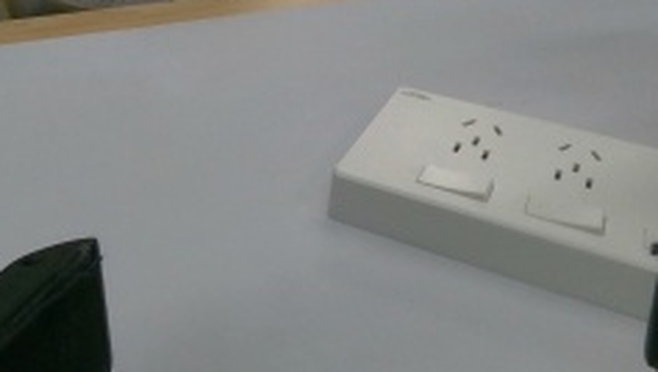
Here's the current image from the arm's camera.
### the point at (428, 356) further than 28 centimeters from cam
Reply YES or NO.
NO

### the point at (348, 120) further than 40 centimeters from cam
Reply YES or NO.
NO

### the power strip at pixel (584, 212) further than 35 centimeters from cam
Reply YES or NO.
NO

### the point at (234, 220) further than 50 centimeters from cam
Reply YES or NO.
NO

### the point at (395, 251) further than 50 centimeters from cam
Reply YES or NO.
NO

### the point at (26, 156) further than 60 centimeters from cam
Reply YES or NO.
NO

